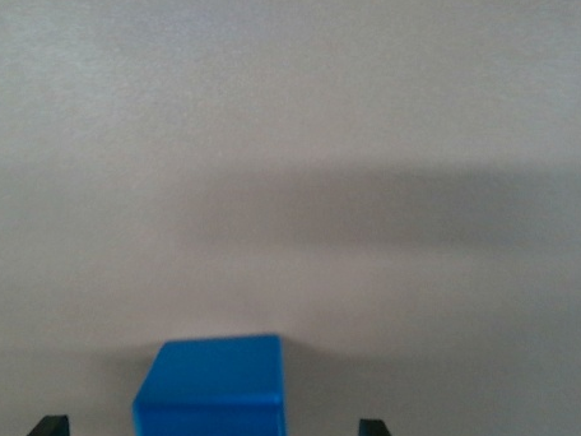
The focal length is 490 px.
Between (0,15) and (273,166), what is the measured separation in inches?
4.36

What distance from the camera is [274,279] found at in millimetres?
194

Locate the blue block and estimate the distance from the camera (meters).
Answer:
(214, 431), 0.154 meters

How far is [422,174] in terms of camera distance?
188mm

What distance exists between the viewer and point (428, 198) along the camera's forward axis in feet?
0.623

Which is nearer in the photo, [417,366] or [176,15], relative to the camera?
[176,15]

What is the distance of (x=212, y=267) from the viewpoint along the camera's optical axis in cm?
19.2

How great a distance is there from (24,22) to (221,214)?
98 mm

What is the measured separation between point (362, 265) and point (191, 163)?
7.6 cm

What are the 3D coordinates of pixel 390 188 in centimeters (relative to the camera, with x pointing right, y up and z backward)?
(3.7, 1.1, -18.8)

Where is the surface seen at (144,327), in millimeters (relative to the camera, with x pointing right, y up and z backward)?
(-60, -44, -195)

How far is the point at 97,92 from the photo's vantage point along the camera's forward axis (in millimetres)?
177

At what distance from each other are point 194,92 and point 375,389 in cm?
13.8

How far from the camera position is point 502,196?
0.626 feet

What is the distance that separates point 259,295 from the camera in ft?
0.638

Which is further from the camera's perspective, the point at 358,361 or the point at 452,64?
the point at 358,361

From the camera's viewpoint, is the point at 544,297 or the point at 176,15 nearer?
the point at 176,15

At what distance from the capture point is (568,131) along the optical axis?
187 mm
